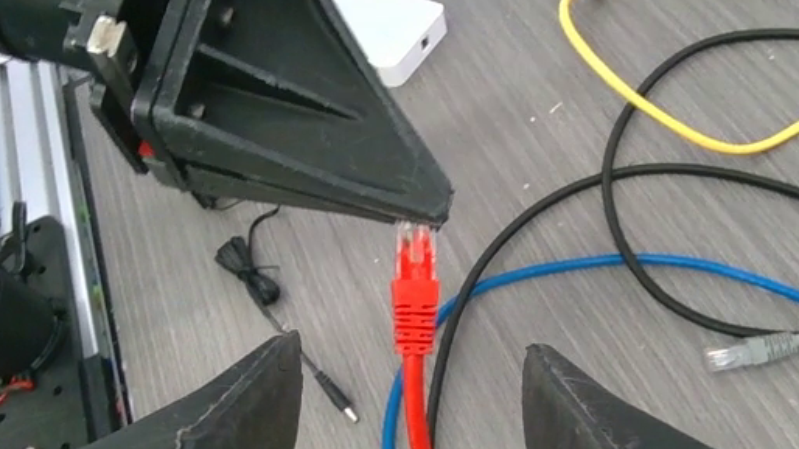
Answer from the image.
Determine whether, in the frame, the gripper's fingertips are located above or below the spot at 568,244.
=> below
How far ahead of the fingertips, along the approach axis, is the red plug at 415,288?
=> roughly 4 cm
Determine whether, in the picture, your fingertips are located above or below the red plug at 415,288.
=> below
